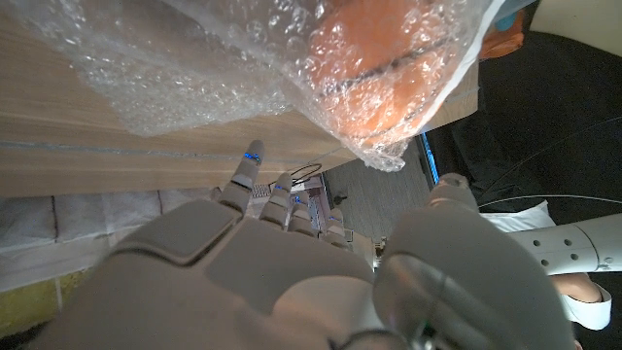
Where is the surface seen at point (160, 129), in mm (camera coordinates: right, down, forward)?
(-208, -66, 292)

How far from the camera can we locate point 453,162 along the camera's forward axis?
58.64 inches

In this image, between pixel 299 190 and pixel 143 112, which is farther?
pixel 299 190

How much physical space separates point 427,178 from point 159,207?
173.4 centimetres

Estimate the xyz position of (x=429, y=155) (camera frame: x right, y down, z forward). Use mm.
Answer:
(893, -200, 1691)

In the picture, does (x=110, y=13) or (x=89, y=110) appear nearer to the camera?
(x=110, y=13)

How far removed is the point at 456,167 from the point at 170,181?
162.4cm

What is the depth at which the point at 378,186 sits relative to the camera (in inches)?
76.44

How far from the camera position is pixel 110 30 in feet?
0.518

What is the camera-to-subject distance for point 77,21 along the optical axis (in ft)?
0.484

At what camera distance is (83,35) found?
6.18 inches

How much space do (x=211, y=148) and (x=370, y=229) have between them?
5.871 ft

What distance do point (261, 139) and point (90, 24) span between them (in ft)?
0.924

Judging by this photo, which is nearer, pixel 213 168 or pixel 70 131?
pixel 70 131

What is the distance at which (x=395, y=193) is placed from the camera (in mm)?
1864

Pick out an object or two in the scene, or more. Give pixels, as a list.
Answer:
- ball [389,79]
- wrap [194,67]

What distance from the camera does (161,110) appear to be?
255 millimetres

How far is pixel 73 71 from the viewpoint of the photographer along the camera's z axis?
0.184 meters
